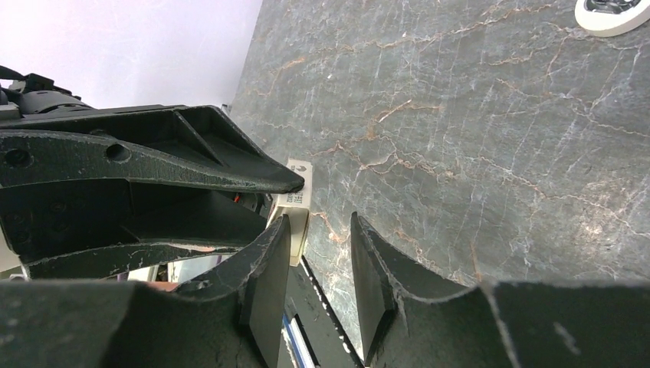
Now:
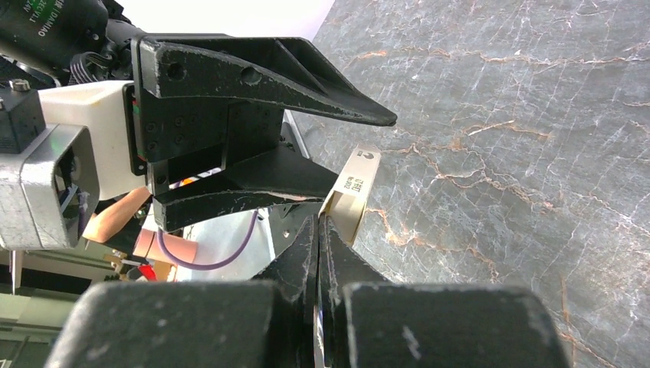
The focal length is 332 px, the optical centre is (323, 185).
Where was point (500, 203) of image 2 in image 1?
[412, 181]
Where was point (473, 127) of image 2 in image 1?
[381, 114]
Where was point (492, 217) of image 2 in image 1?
[409, 196]
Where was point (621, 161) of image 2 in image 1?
[496, 118]
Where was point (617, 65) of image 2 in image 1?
[479, 30]
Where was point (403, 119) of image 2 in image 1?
[326, 120]
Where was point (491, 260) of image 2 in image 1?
[414, 238]
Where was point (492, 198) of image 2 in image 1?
[406, 178]
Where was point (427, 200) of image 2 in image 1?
[356, 193]
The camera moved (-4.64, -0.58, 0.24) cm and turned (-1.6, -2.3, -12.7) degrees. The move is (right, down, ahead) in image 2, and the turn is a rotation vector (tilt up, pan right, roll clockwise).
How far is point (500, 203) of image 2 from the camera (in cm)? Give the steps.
Match in image 1: (412, 181)
Lens distortion: small
Without the rotation = (412, 181) rotated by (1.6, 2.3, 12.7) degrees = (426, 193)
Disparity in x = 426 - 500 = -74 px
Pixels from centre = 426 - 323 = 103 px
Depth = (focal length * move right - pixels from centre * move ahead) / disparity = (332 * (-4.64) - 103 * 0.24) / (-74) = (-1540.48 - 24.72) / (-74) = -1565.2 / (-74) = 21.2 cm
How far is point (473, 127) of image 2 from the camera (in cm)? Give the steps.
Match in image 1: (381, 114)
Lens distortion: small
Without the rotation = (381, 114) rotated by (1.6, 2.3, 12.7) degrees = (411, 120)
Disparity in x = 411 - 473 = -62 px
Pixels from centre = 411 - 323 = 88 px
Depth = (focal length * move right - pixels from centre * move ahead) / disparity = (332 * (-4.64) - 88 * 0.24) / (-62) = (-1540.48 - 21.12) / (-62) = -1561.6 / (-62) = 25.2 cm
